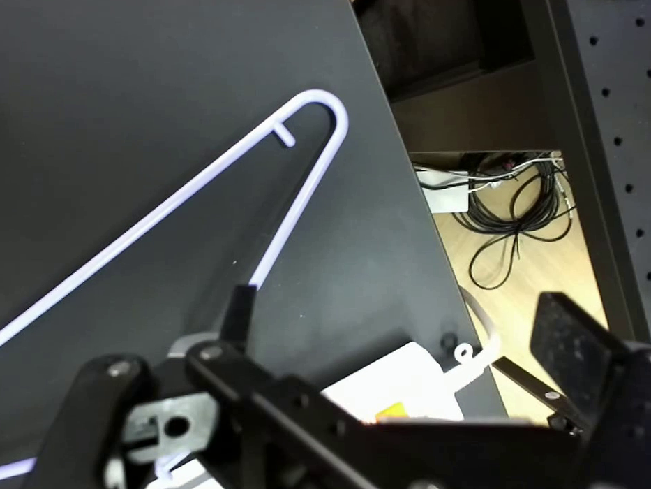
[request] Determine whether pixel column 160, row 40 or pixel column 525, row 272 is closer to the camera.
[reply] pixel column 160, row 40
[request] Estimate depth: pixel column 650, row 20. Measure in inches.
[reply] 12.2in
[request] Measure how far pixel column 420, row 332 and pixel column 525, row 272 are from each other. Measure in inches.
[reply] 40.2in
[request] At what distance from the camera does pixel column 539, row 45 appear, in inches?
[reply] 13.0in
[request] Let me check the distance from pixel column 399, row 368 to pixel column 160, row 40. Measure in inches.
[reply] 9.5in
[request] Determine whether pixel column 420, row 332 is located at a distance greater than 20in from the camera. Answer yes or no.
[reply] no
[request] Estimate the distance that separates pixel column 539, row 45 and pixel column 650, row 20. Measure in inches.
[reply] 2.3in
